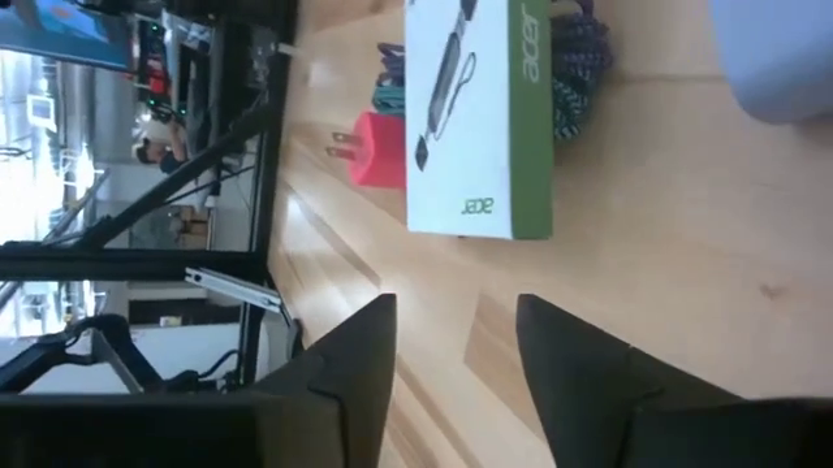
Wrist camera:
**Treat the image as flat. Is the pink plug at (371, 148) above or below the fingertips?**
above

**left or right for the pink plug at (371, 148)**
left

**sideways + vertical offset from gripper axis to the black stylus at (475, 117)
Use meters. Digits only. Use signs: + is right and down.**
[0.008, -0.044]

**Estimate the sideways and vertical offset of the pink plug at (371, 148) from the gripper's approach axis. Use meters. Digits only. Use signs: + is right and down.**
[-0.034, -0.022]

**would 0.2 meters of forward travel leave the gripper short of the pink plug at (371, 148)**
no

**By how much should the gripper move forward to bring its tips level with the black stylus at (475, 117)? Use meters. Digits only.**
0.047

